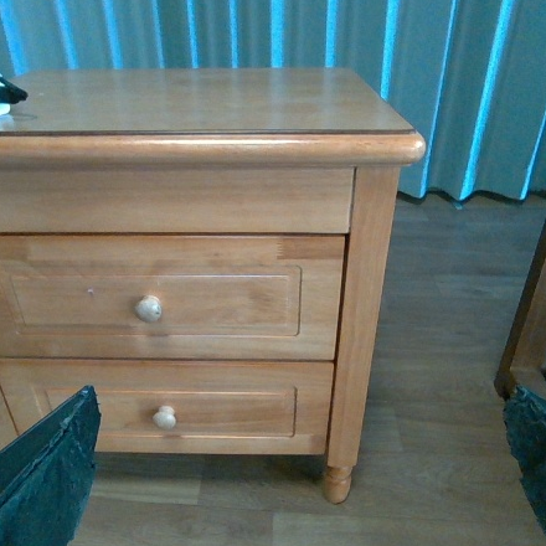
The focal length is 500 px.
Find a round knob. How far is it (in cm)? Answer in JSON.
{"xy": [165, 418], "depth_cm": 55.3}
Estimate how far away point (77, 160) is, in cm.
40.3
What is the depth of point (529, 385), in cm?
77.1
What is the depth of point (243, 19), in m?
1.322
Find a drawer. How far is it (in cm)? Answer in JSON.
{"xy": [231, 406], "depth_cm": 56.3}
